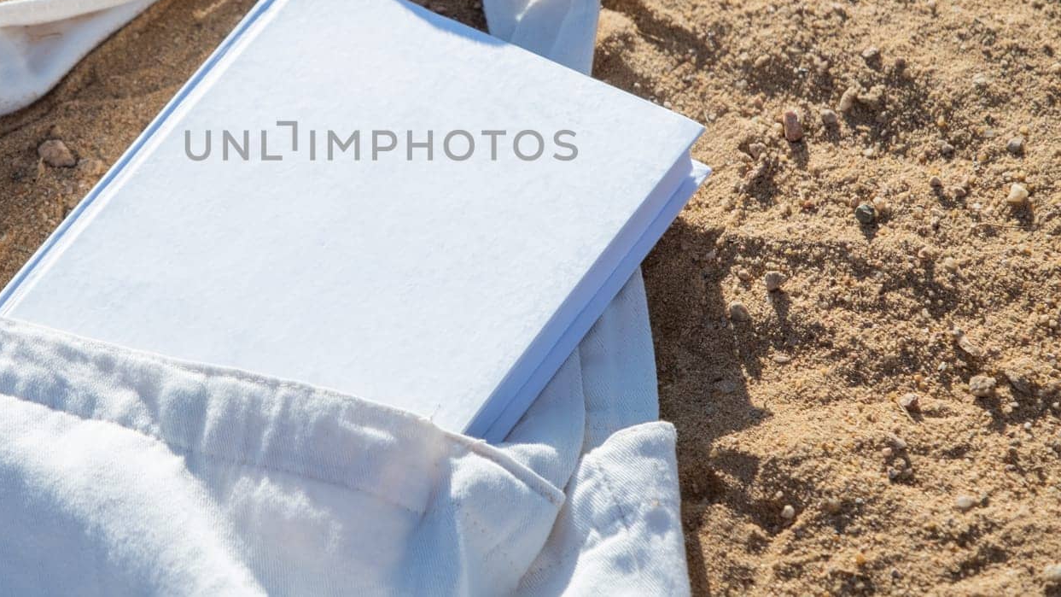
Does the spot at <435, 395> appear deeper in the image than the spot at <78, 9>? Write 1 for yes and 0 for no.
0
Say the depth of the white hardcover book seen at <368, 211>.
49.7 centimeters.
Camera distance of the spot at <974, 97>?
52.6 centimeters.
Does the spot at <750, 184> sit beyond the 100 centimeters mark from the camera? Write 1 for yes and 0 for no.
0
